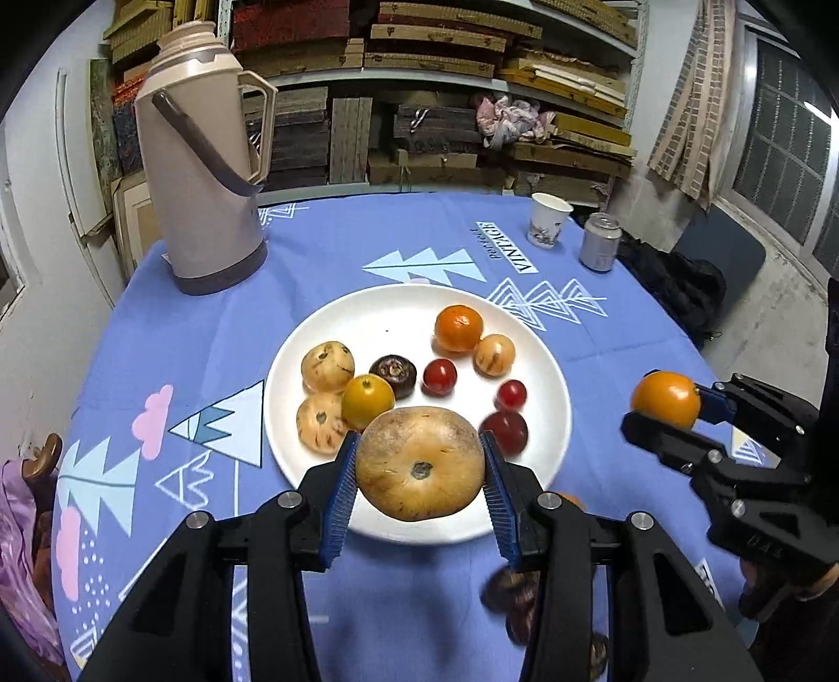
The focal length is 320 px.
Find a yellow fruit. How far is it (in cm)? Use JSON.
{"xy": [366, 401], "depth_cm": 20.7}
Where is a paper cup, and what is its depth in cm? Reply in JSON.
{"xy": [548, 221], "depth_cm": 47.9}
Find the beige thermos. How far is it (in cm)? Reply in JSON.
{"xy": [202, 162], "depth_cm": 25.5}
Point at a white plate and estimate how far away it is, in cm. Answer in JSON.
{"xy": [398, 314], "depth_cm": 34.3}
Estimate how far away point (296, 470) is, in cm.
20.7
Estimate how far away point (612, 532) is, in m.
0.06
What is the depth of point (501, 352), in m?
0.29
